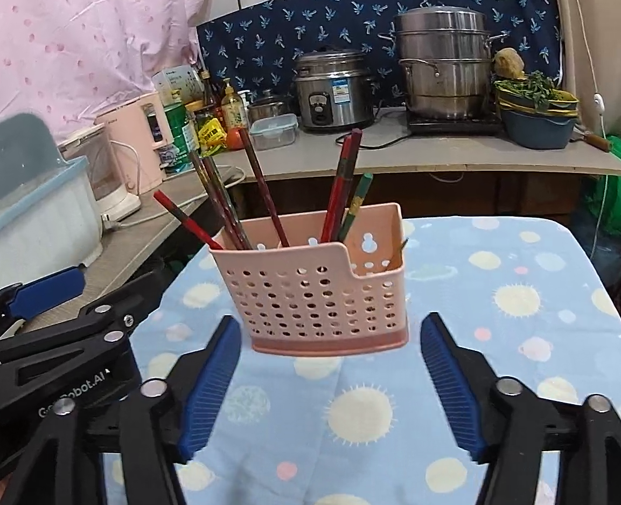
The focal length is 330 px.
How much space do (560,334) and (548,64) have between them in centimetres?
102.5

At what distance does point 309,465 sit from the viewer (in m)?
0.256

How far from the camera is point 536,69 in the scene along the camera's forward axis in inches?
32.25

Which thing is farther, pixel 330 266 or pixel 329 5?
pixel 329 5

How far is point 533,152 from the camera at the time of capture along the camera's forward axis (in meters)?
0.667

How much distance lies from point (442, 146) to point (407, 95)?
0.222 metres

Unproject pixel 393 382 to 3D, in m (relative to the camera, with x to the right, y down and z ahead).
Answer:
(0.082, 0.131, 0.310)

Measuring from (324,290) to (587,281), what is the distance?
364 millimetres

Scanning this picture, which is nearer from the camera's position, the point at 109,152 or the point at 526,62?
the point at 109,152

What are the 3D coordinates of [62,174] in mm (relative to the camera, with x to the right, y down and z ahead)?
(-395, -116, 412)

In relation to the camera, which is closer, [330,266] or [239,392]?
[330,266]

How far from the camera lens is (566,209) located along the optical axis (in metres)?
0.740

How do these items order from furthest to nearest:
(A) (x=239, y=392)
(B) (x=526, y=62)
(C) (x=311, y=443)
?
1. (B) (x=526, y=62)
2. (A) (x=239, y=392)
3. (C) (x=311, y=443)

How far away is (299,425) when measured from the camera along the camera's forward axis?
0.293m

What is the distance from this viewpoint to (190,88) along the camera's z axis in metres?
1.176

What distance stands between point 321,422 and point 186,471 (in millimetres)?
147

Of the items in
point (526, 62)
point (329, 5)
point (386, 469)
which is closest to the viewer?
point (386, 469)

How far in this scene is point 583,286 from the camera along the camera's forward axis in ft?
1.101

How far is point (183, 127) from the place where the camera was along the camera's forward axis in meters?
0.891

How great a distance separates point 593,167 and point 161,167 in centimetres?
110.5

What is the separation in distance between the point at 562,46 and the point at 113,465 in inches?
59.24

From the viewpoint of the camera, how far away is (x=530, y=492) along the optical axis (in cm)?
4.0

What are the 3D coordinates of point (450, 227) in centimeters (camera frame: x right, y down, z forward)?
(23.1, -4.1, 51.7)
